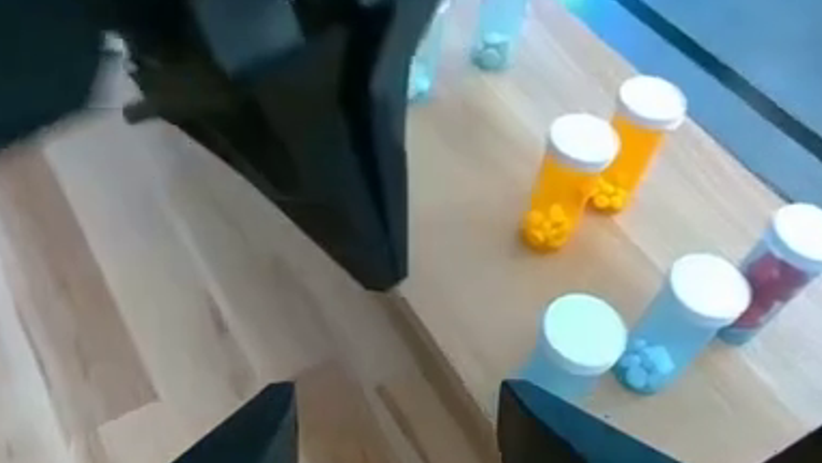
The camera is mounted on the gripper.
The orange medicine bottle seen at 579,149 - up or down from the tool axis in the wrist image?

For pointing at the orange medicine bottle seen at 579,149, the required shift in the wrist image is up.

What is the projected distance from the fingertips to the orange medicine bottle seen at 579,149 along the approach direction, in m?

Along where the gripper points, the separation between its tips and the orange medicine bottle seen at 579,149 is 0.173 meters.

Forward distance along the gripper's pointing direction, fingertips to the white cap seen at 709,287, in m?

Ignoring sideways offset, the white cap seen at 709,287 is ahead of the fingertips along the gripper's axis by 0.122 meters.

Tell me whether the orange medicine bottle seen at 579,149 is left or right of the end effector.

To bring the tool in line with the orange medicine bottle seen at 579,149, nudge it right.

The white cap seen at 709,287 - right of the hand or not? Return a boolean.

true

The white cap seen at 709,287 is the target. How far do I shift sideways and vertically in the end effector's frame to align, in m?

Aligning the claw with the white cap seen at 709,287 in the tool frame takes 0.111 meters right and 0.026 meters down.

